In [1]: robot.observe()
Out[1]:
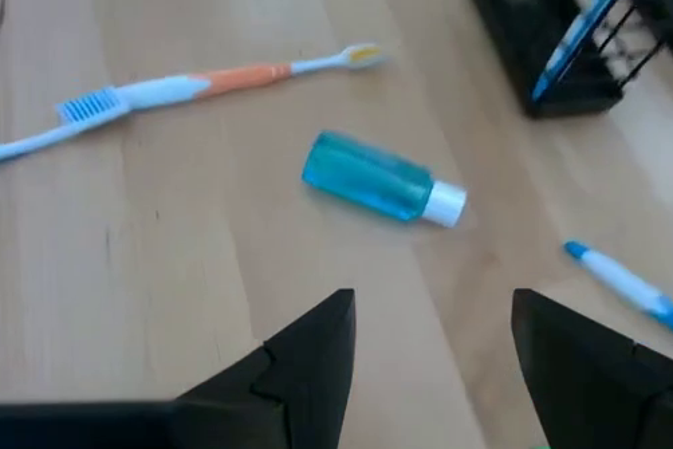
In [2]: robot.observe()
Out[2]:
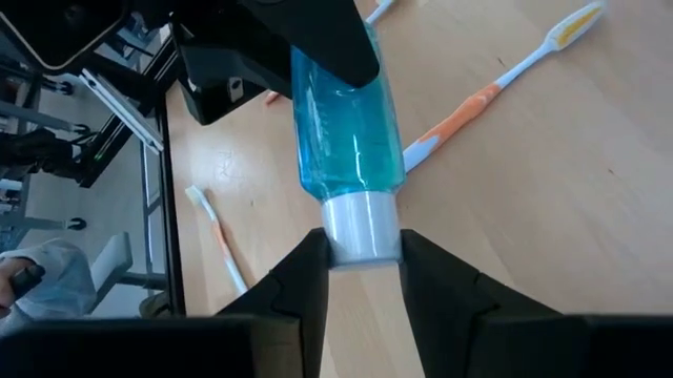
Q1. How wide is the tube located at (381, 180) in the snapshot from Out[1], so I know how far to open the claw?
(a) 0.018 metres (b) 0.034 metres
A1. b

